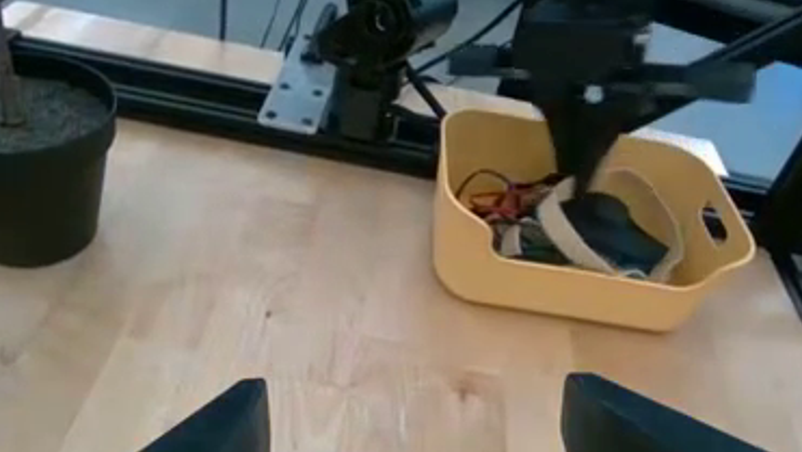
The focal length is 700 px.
The fingertips lie closer to one of the yellow bin at (498, 141) and the dark pot at (22, 195): the dark pot.
